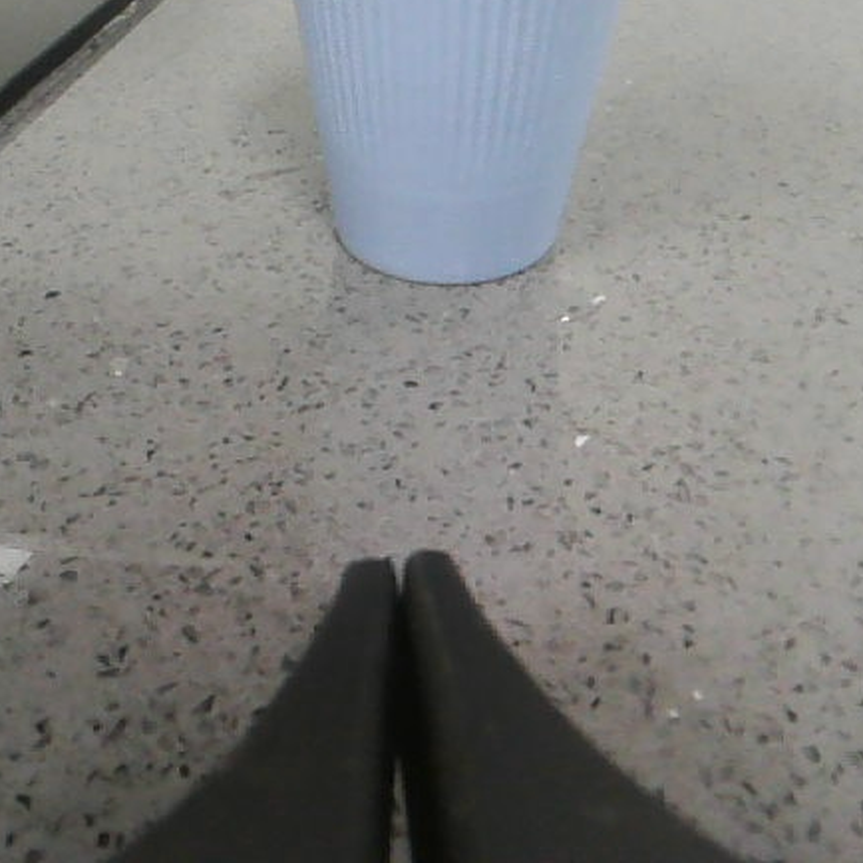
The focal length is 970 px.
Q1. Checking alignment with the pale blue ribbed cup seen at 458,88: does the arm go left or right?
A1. Right

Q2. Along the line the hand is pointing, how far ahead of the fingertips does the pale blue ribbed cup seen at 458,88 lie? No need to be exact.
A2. 10 centimetres

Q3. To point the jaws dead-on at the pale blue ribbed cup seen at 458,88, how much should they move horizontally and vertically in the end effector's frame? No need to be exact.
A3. Right by 1 centimetre, up by 5 centimetres

